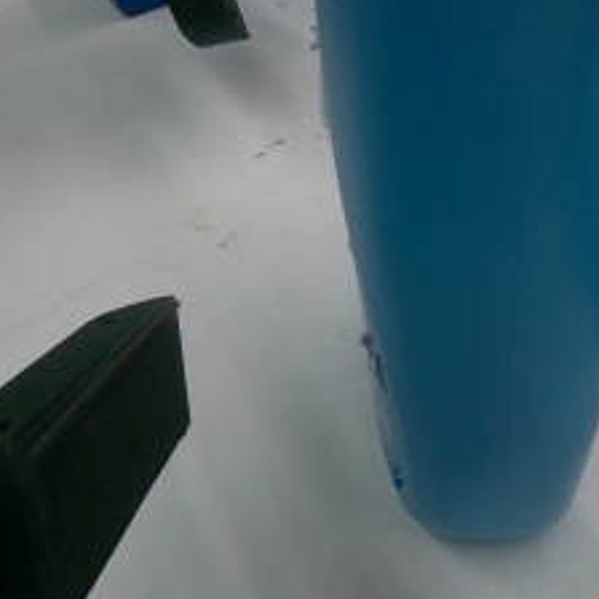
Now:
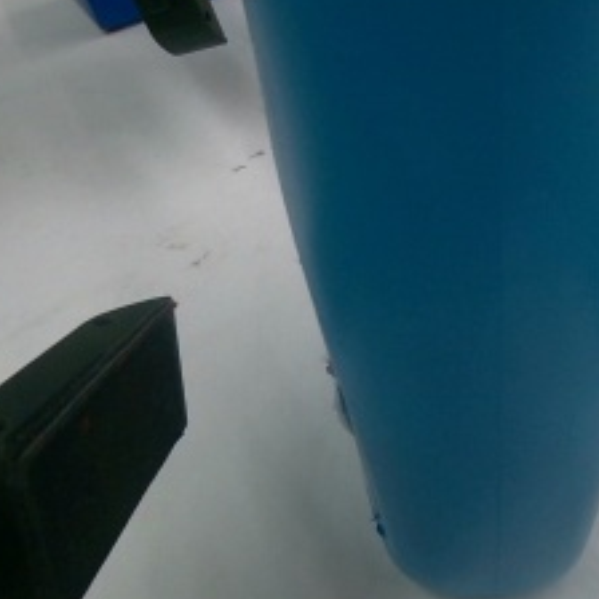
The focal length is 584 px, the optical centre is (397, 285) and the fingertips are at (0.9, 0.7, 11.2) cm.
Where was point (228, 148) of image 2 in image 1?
[249, 136]
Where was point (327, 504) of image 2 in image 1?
[339, 470]
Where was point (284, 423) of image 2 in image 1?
[302, 398]
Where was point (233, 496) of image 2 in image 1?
[256, 461]
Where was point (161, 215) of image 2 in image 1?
[188, 197]
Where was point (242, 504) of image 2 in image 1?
[263, 468]
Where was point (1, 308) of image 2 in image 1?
[39, 283]
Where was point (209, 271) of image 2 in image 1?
[236, 252]
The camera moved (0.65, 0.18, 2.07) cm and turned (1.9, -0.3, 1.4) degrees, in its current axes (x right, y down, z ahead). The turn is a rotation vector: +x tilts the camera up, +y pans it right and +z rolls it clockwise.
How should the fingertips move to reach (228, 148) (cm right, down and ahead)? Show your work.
Same point in image 1: (249, 136)
Lens distortion: small
With the camera's turn undone = (249, 136) rotated by (-1.9, 0.3, -1.4) degrees = (250, 160)
Shift in x = 250 - 228 = 22 px
Pixels from centre = 250 - 397 = -147 px
Depth = (focal length × move right - pixels from centre × move ahead) / shift = (584 × 0.65 - (-147) × 2.07) / 22 = (379.6 - (-304.29)) / 22 = 683.89 / 22 = 31.1 cm
Right of the camera = (x - centre x) × depth / focal length = (228 - 397) × 31.1 / 584 = -9.0 cm
Down from the camera = (y - centre y) × depth / focal length = (148 - 285) × 31.1 / 584 = -7.3 cm
Offset = (right, down, depth) - fingertips = (-9.0, -7.3, 31.1) - (0.9, 0.7, 11.2) = (-9.9, -8.0, 19.9) cm
Would closing now pinch that exact spot? no
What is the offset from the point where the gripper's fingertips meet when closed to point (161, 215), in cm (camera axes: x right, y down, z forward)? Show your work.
Same point in image 1: (188, 197)
Lens distortion: small
With the camera's turn undone = (188, 197) rotated by (-1.9, 0.3, -1.4) degrees = (190, 222)
Shift in x = 190 - 161 = 29 px
Pixels from centre = 190 - 397 = -207 px
Depth = (focal length × move right - pixels from centre × move ahead) / shift = (584 × 0.65 - (-207) × 2.07) / 29 = (379.6 - (-428.49)) / 29 = 808.09 / 29 = 27.9 cm
Right of the camera = (x - centre x) × depth / focal length = (161 - 397) × 27.9 / 584 = -11.3 cm
Down from the camera = (y - centre y) × depth / focal length = (215 - 285) × 27.9 / 584 = -3.3 cm
Offset = (right, down, depth) - fingertips = (-11.3, -3.3, 27.9) - (0.9, 0.7, 11.2) = (-12.2, -4.0, 16.7) cm
Would closing now pinch that exact spot? no
